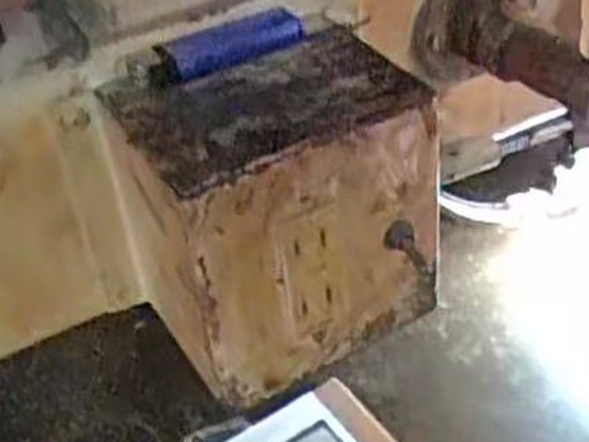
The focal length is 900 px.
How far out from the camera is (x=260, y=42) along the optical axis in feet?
1.354

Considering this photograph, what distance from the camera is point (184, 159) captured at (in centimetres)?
35.6

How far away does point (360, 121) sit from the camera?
1.215 feet

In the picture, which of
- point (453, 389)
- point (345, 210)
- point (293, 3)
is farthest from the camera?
point (453, 389)

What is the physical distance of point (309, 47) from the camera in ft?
1.365

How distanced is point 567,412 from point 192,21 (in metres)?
0.404

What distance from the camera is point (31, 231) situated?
1.447 ft

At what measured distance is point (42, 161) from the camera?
1.379ft

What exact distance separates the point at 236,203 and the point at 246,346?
0.079m

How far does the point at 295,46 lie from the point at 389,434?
307 mm

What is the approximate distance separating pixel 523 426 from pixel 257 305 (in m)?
0.322

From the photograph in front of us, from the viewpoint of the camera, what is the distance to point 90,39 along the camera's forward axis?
1.336 ft

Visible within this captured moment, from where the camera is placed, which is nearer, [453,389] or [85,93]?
[85,93]

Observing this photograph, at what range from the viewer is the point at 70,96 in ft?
1.323

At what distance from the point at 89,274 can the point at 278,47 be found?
15.5 centimetres

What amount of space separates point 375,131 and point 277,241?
6.1 cm

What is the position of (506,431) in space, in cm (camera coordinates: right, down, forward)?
(14.9, 14.8, 63.6)

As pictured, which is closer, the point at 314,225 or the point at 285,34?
the point at 314,225

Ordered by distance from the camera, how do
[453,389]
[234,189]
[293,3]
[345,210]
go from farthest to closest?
[453,389] → [293,3] → [345,210] → [234,189]

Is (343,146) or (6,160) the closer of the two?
(343,146)

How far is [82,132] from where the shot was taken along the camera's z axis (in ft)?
1.365

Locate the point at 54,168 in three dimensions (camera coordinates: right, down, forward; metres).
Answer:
(-0.112, -0.024, 0.426)

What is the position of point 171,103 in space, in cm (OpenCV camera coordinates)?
(-5.3, -5.1, 39.1)
